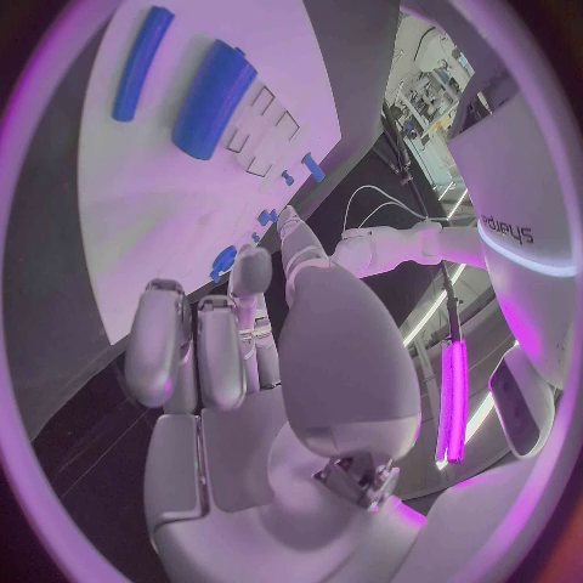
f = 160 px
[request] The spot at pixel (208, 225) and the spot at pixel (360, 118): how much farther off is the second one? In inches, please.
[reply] 2.2 in
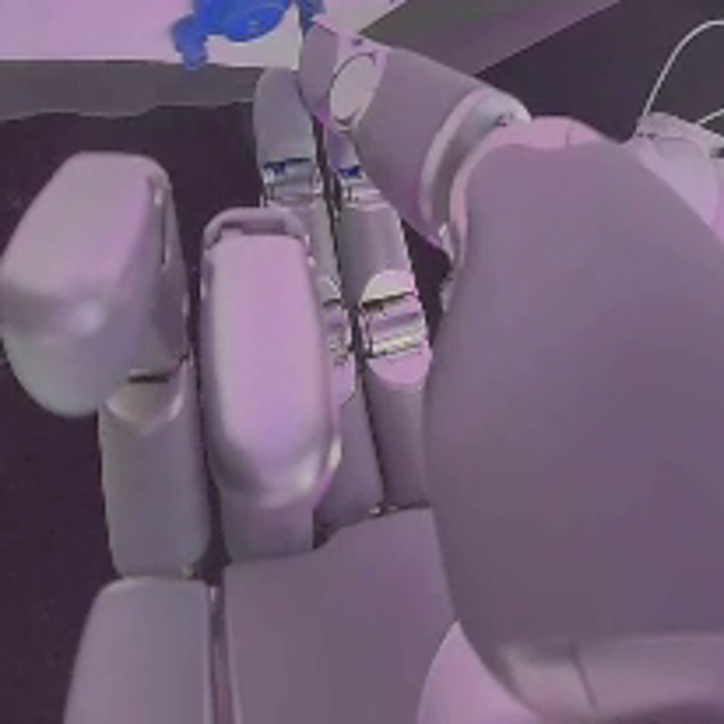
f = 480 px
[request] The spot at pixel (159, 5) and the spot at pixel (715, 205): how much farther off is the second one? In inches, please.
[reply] 3.2 in
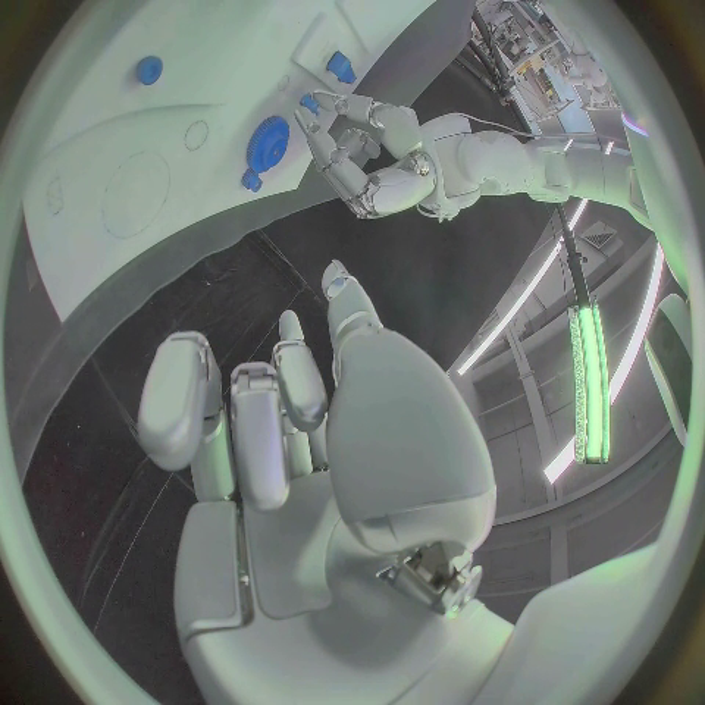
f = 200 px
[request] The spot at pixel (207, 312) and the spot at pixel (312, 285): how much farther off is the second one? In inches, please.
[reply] 12.3 in
